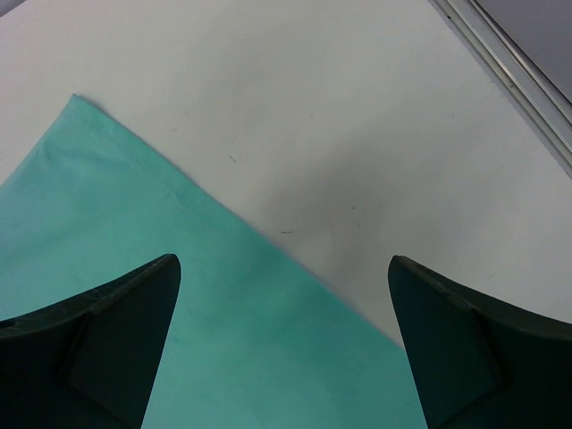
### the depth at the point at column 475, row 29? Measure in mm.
About 253 millimetres.

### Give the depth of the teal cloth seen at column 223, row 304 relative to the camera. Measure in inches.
It's about 9.1 inches away.

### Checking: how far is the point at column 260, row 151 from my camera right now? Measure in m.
0.238 metres from the camera.

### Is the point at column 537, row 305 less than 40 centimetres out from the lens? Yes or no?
Yes.

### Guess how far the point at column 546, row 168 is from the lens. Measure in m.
I'd estimate 0.239 metres.

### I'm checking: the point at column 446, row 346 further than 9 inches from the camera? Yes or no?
No.

